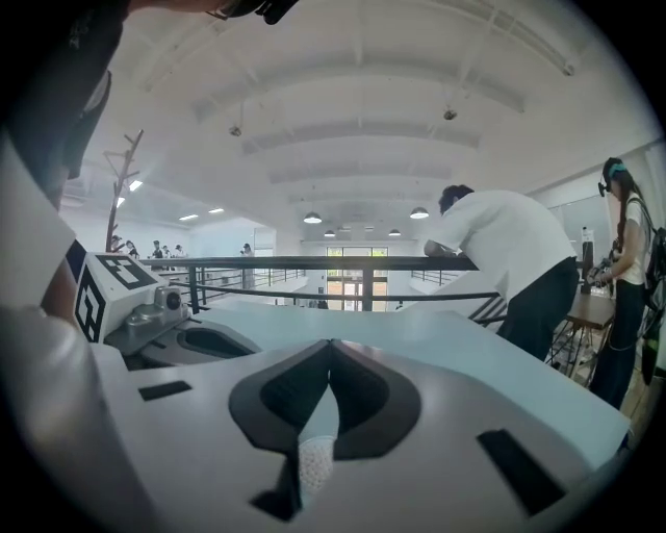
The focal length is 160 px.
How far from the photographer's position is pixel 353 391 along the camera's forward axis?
7.5cm

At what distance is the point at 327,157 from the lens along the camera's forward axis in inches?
137.44

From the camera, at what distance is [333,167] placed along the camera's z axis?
12.586 ft

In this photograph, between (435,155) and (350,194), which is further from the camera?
(350,194)

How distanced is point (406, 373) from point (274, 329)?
1.859 ft

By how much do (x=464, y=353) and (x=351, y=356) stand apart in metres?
0.475

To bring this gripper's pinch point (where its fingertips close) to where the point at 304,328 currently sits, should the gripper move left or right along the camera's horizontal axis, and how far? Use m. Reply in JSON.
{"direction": "left", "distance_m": 0.101}

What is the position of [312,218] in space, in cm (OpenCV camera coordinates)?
(-61.0, -134.0, 451.7)

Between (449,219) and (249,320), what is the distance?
1074 millimetres

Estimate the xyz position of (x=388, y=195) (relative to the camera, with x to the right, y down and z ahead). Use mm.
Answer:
(1789, -2218, 4727)

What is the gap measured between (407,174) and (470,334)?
4.714 meters

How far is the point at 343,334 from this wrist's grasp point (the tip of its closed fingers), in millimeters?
450

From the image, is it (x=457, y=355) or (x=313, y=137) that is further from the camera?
(x=313, y=137)

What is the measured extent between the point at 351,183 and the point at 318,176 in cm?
97.9

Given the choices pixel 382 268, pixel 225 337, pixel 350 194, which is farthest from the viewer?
pixel 350 194

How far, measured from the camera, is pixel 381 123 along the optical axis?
7.825ft

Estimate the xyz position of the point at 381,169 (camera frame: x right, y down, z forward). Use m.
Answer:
(1.302, -2.567, 3.819)

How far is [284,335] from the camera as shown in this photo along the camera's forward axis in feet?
1.595

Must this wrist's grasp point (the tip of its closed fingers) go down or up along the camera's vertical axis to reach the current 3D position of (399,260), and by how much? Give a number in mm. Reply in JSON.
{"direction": "up", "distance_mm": 68}

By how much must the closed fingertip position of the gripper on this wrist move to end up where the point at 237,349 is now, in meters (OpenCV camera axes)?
(-0.090, 0.034, 0.028)

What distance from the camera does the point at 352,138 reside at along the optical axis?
2.864 m

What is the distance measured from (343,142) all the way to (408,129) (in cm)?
138.7

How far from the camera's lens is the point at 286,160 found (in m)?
3.550

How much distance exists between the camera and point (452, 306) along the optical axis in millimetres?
2075

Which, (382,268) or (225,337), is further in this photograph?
(382,268)

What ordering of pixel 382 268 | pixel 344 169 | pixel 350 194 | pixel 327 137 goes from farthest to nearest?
pixel 350 194 → pixel 344 169 → pixel 327 137 → pixel 382 268

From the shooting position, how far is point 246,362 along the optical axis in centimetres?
6.1
